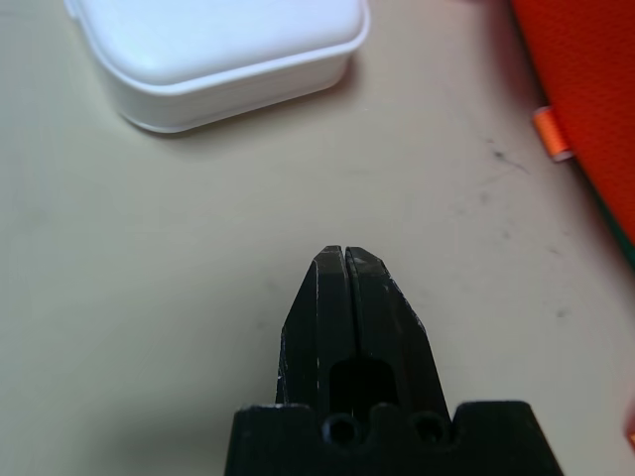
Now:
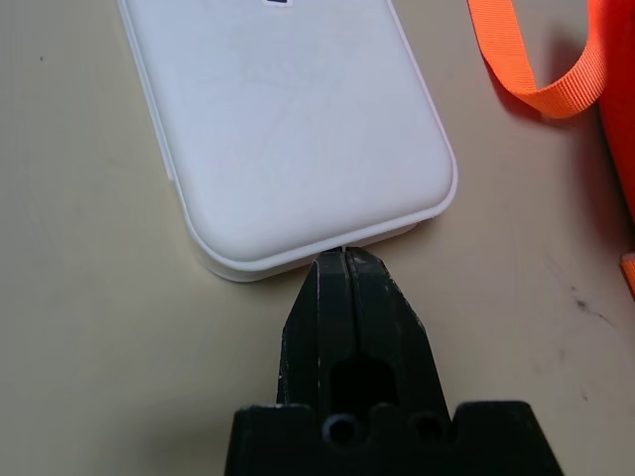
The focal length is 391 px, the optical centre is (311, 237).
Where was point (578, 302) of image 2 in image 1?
[495, 153]
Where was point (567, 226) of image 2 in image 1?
[480, 85]
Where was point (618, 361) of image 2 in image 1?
[534, 202]
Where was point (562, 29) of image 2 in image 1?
out of view
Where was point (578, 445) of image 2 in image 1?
[503, 275]
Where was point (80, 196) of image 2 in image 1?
out of view
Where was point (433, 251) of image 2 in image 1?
[354, 106]
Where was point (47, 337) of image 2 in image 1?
out of view
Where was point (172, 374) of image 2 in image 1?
[98, 222]
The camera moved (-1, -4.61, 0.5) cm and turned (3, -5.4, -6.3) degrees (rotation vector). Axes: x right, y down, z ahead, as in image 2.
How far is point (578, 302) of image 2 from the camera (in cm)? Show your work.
Same point in image 1: (495, 153)
Lens distortion: small
With the camera's turn undone = (495, 153) rotated by (-3, 5.4, 6.3) degrees = (548, 194)
Parallax in y = 194 - 302 = -108 px
Pixels from centre = 194 - 237 = -43 px
Depth = (focal length × move down - pixels from centre × move ahead) / parallax = (391 × (-4.61) - (-43) × 0.5) / (-108) = (-1802.51 - (-21.5)) / (-108) = -1781.01 / (-108) = 16.5 cm
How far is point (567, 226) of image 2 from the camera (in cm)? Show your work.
Same point in image 1: (480, 85)
Lens distortion: small
With the camera's turn undone = (480, 85) rotated by (-3, 5.4, 6.3) degrees = (537, 123)
Parallax in y = 123 - 226 = -103 px
Pixels from centre = 123 - 237 = -114 px
Depth = (focal length × move down - pixels from centre × move ahead) / parallax = (391 × (-4.61) - (-114) × 0.5) / (-103) = (-1802.51 - (-57)) / (-103) = -1745.51 / (-103) = 16.9 cm
